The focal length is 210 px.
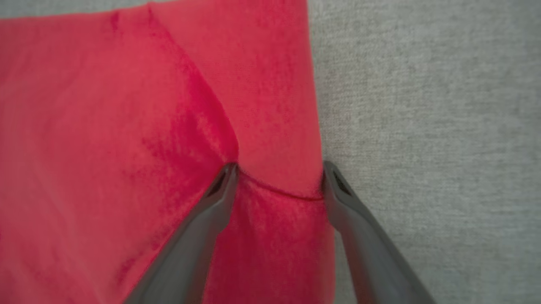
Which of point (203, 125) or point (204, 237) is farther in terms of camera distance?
point (203, 125)

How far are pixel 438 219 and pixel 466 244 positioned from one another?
0.016 meters

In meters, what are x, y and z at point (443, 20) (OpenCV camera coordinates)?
(0.069, -0.052, 0.079)

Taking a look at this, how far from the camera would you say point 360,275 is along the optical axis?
6.3 centimetres

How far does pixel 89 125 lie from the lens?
11.4 cm

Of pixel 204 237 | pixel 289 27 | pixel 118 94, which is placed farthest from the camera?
pixel 118 94

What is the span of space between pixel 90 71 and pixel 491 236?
0.211 metres

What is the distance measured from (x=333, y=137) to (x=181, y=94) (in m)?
0.079

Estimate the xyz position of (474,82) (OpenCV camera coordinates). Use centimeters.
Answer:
(8.0, -2.6, 7.8)

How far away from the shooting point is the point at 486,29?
76 mm

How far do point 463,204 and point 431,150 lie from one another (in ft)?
0.084

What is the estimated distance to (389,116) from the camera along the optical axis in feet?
0.278

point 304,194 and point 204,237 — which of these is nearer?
point 204,237

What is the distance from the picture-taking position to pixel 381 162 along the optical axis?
8.6 centimetres

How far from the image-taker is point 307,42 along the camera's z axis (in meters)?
0.090

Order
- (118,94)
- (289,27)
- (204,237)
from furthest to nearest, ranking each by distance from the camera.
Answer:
(118,94), (289,27), (204,237)

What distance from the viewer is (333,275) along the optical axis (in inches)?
3.74

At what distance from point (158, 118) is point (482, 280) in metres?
0.167

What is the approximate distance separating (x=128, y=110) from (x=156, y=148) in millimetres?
27

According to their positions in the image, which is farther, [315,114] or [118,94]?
[118,94]

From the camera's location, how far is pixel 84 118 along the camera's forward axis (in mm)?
115

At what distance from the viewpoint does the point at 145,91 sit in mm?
111

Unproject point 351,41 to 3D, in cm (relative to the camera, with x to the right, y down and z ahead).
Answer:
(3.4, -4.6, 8.6)
